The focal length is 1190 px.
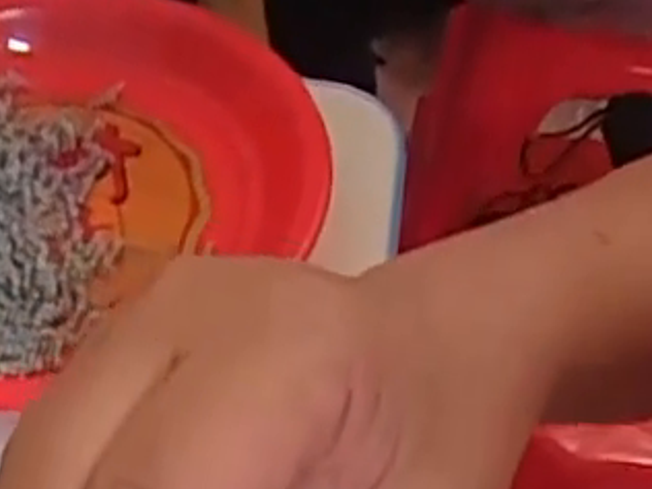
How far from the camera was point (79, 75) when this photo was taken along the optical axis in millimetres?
538

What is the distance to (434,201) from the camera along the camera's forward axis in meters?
1.468

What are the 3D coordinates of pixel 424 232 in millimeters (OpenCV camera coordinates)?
(122, -15, 1526)

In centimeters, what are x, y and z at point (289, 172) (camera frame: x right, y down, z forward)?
(-1.6, -3.1, 50.9)

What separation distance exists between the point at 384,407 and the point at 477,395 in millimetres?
29

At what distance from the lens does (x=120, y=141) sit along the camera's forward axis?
0.514 m

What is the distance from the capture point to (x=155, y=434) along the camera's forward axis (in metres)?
0.173

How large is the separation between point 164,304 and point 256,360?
0.021 meters

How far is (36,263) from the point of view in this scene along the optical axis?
45.0 cm

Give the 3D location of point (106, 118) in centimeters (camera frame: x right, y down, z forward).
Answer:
(-9.7, -5.6, 51.9)

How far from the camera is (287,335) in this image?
0.184 m

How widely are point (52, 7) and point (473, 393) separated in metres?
0.374

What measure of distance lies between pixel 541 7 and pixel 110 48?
482 millimetres

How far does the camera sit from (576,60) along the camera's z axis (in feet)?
3.529

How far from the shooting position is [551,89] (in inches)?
45.08

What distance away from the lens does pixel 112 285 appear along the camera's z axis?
44.8 centimetres

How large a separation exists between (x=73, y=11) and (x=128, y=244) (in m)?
0.129
